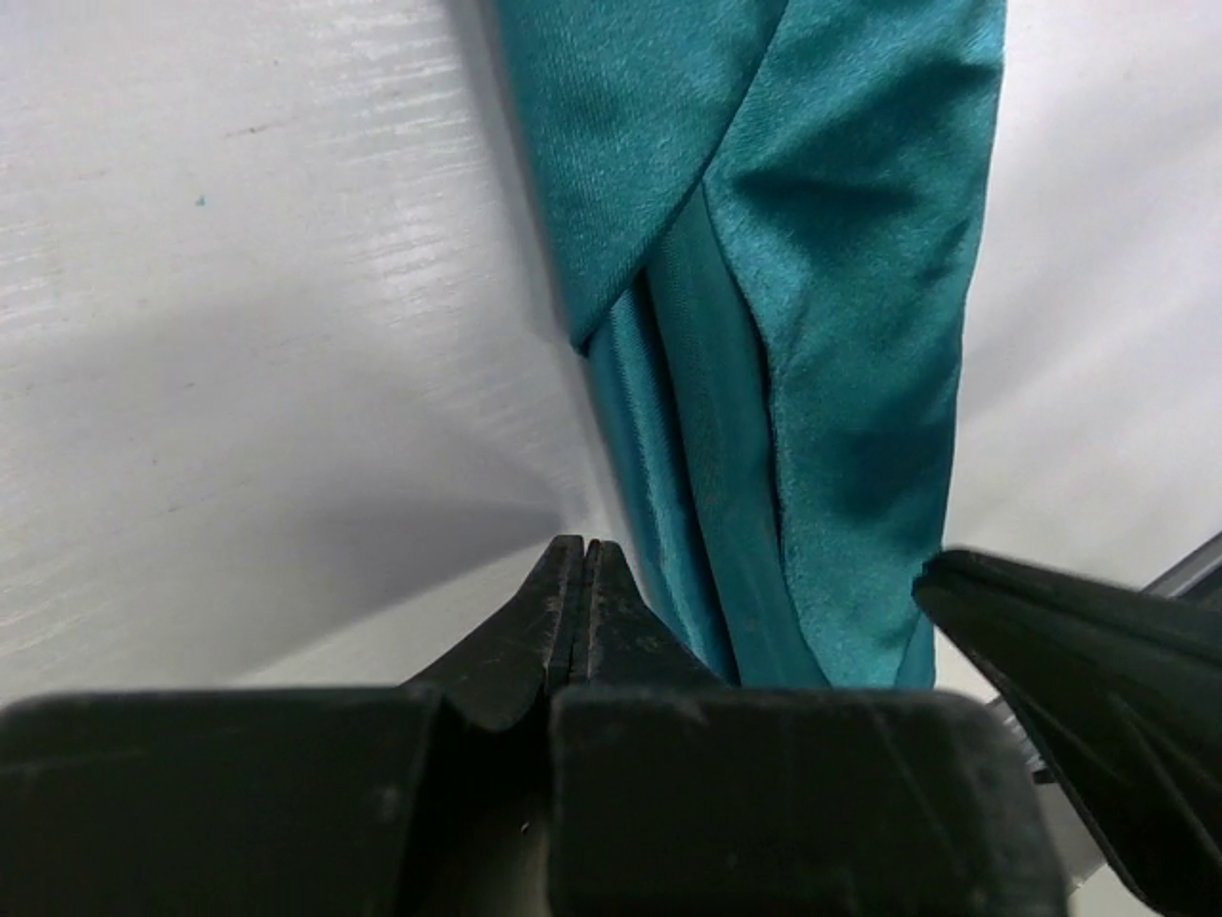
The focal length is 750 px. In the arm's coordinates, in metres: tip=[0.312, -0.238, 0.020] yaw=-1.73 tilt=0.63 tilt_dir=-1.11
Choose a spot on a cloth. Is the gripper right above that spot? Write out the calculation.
Cloth: pixel (760, 170)
Where the gripper would land: (566, 528)
Error right in the image: about 0.033 m
Error up in the image: about 0.070 m
Image right, in the arm's axes = (cos(yaw), sin(yaw)) = (cos(-1.73), sin(-1.73)) = (-0.159, -0.987)
Image up, in the arm's axes = (-sin(yaw), cos(yaw)) = (0.987, -0.159)
Move = error right * image right + error up * image up = 0.033 * (-0.159, -0.987) + 0.070 * (0.987, -0.159) = (0.064, -0.044) m
Goal = tip + move = (0.312, -0.238) + (0.064, -0.044) = (0.376, -0.282) m
Distance to move = sqrt(0.064^2 + (-0.044)^2) = 0.078 m
Lined up (within 0.02 m)? 0.078 >= 0.02, so no
